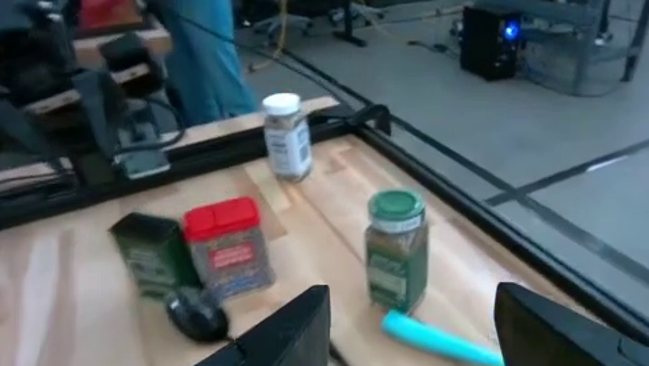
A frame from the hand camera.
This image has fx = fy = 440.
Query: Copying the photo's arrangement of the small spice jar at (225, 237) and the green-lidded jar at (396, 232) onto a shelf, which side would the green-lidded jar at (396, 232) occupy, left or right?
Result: right
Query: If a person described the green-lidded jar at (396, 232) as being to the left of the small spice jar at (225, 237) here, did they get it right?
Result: no
